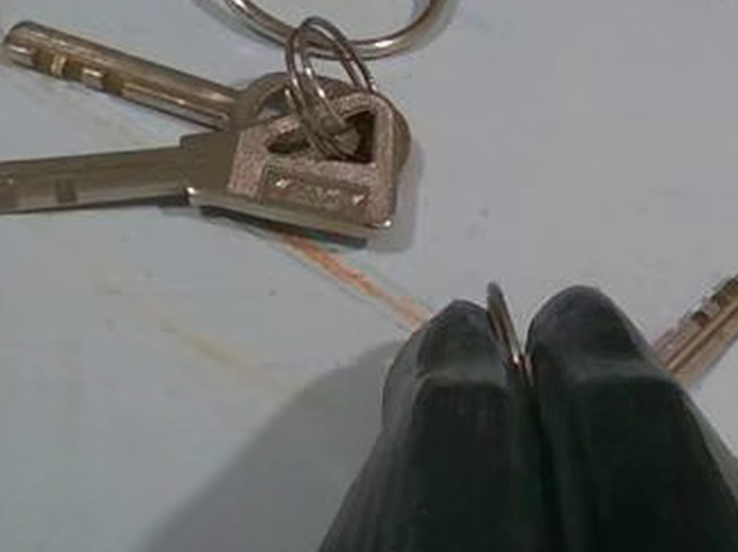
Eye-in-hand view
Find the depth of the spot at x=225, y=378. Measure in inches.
4.5 in

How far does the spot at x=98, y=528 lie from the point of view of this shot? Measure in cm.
10.0 cm

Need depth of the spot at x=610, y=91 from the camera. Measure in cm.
16.2 cm

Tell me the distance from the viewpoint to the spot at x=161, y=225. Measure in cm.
12.8 cm

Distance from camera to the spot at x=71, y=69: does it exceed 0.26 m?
no

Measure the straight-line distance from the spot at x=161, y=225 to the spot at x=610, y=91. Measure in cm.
8.3 cm

